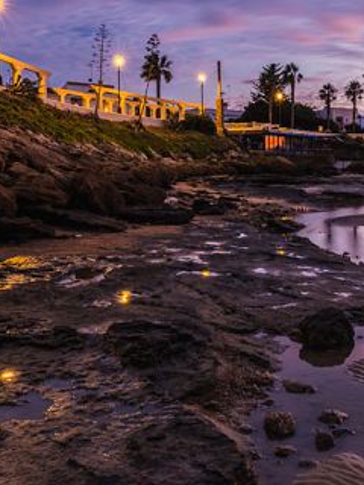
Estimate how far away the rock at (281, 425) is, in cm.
515.2
